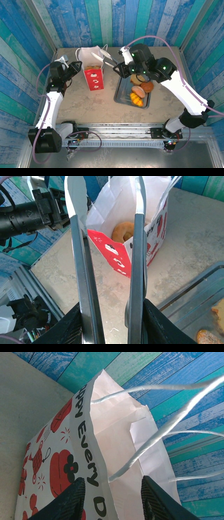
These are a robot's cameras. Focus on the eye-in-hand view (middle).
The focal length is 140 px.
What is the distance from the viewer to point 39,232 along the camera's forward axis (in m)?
0.656

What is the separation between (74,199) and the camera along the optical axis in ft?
0.382

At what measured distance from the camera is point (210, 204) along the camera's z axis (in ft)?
1.717

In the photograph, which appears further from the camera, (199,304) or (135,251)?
(199,304)

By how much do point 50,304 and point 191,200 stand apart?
2.336ft

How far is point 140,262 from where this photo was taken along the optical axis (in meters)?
0.088

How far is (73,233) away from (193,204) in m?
0.601

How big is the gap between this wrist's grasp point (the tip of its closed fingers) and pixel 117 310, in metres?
0.389

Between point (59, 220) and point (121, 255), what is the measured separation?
153mm

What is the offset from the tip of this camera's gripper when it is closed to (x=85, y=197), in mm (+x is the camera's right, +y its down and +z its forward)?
(-27, -92, 35)

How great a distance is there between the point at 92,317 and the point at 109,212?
33.3 cm

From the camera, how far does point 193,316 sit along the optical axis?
0.391m

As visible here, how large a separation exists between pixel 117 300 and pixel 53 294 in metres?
0.269

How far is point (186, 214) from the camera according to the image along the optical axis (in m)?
0.535

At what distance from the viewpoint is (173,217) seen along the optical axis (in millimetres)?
547

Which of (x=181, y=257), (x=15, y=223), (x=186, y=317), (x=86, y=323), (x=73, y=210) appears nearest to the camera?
(x=86, y=323)

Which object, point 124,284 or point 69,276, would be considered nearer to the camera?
point 124,284

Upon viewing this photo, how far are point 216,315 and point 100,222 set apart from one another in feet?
1.331

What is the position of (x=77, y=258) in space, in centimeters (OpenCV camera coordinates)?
(-2.3, 0.0, 9.1)

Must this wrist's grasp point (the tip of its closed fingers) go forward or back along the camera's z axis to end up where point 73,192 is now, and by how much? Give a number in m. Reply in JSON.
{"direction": "forward", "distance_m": 0.023}

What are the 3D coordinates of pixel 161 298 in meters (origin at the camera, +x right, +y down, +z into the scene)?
(0.156, 0.125, 0.435)

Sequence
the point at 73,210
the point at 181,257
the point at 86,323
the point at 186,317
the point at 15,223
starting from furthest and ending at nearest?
the point at 181,257 > the point at 186,317 > the point at 15,223 > the point at 73,210 > the point at 86,323

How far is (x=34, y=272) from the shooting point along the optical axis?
25.02 inches

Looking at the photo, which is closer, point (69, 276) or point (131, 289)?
point (131, 289)

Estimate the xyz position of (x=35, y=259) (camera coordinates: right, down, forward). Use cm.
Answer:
(-40.7, 0.1, 72.1)

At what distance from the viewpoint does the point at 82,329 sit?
75 millimetres

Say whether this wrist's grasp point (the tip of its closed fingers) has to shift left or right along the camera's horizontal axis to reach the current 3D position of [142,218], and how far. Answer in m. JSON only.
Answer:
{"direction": "right", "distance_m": 0.022}
